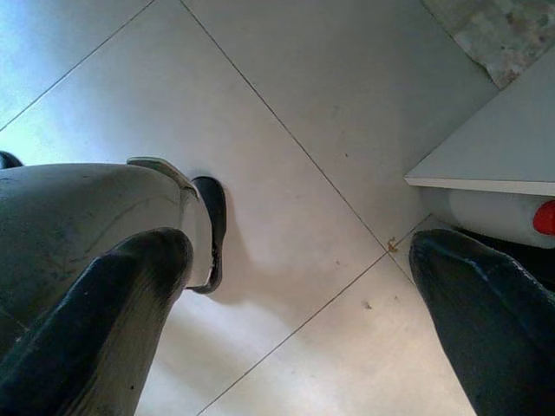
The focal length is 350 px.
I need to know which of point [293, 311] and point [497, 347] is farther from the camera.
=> point [293, 311]
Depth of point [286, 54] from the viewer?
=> 56.3 cm
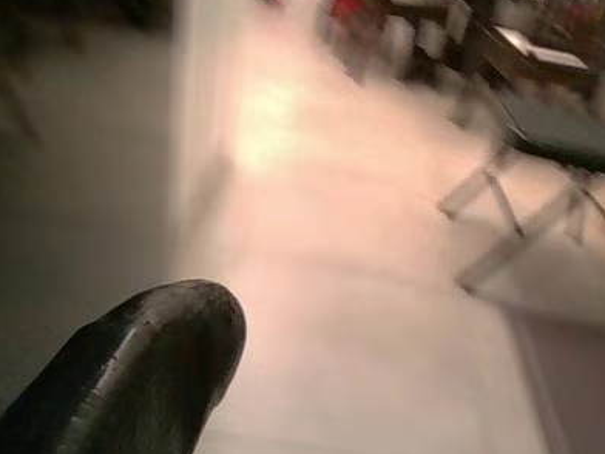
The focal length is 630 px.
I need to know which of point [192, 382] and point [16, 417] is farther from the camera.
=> point [192, 382]
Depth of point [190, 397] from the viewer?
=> 8.6 cm
